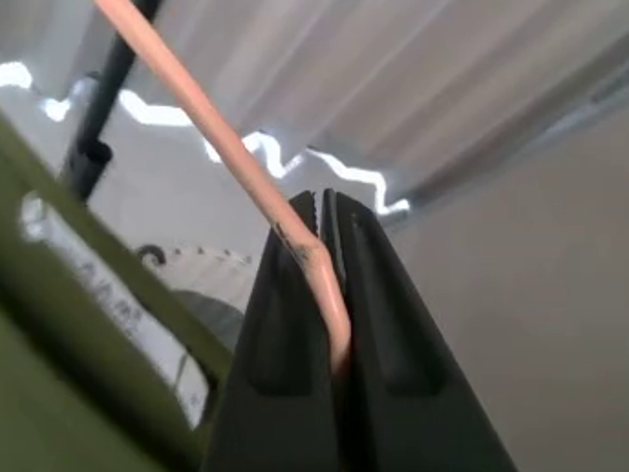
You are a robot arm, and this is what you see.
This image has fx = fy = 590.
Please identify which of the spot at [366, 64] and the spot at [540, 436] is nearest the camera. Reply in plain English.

The spot at [540, 436].

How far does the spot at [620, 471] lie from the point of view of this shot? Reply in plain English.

I'd say 101.2 cm.

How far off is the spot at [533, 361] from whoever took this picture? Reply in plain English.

The camera is 118.2 cm from the spot at [533, 361].

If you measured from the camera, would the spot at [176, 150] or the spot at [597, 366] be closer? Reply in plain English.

Closer: the spot at [597, 366]

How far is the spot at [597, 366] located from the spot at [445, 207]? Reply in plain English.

Looks like 51.5 cm.

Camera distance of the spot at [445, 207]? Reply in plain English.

Its depth is about 146.4 cm.

